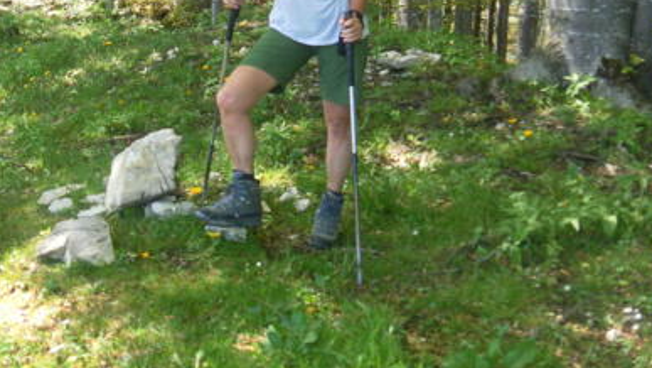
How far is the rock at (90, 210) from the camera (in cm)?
433.0
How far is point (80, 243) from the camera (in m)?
3.792
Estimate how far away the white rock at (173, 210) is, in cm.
422.0
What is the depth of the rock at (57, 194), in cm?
435.0
